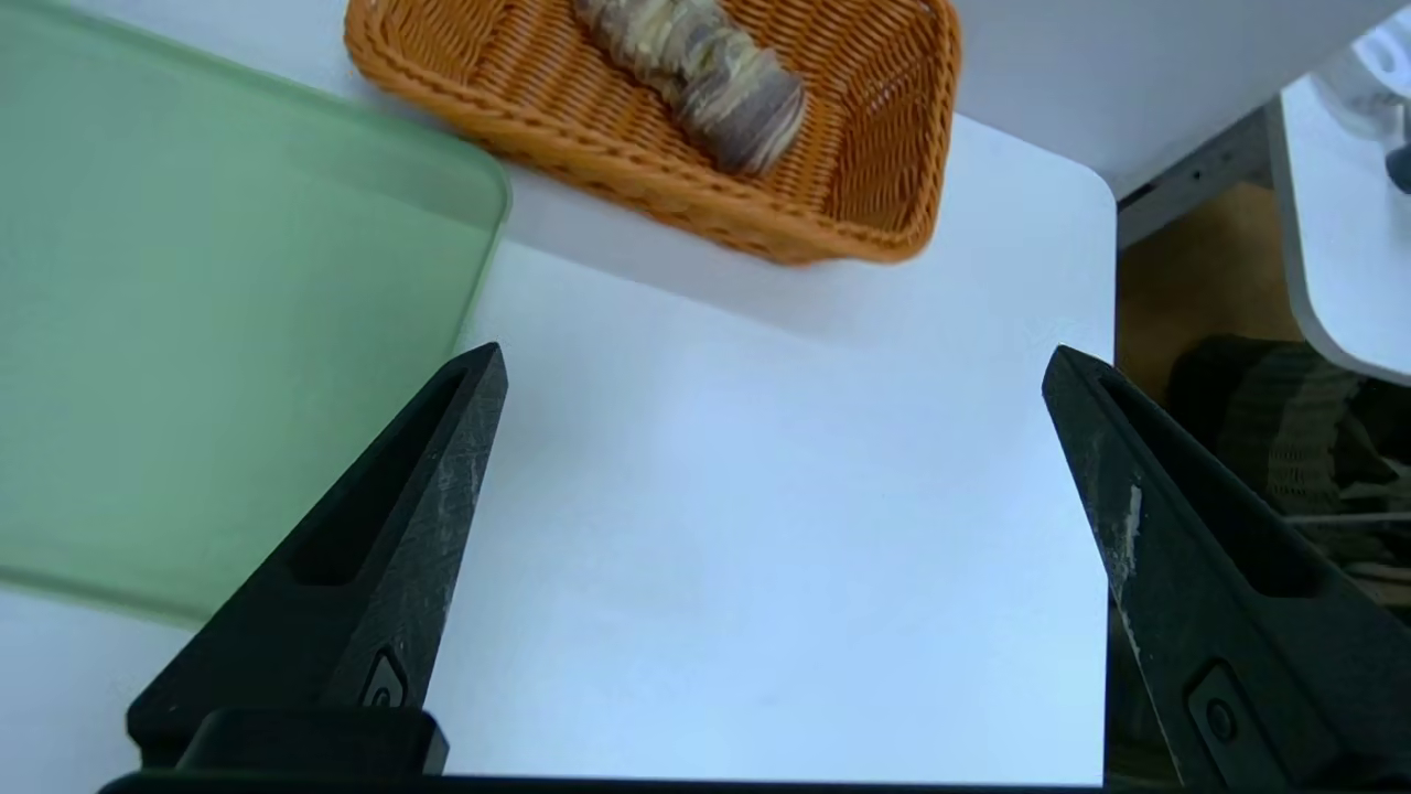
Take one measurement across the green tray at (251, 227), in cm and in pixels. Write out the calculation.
Real size ≈ 27.4 cm
Edge pixels: (89, 600), (264, 75)
Apparent size = √((264 − 89)² + (600 − 75)²) = 553 px
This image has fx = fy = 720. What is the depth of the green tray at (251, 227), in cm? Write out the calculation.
Distance from the camera = focal length × real size / apparent size = 720 × 27.4 / 553 = 35.7 cm
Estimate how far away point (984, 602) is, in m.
0.41
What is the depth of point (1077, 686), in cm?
40.8
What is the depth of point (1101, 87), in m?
0.47
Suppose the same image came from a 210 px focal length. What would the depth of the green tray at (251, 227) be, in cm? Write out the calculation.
Distance from the camera = focal length × real size / apparent size = 210 × 27.4 / 553 = 10.4 cm
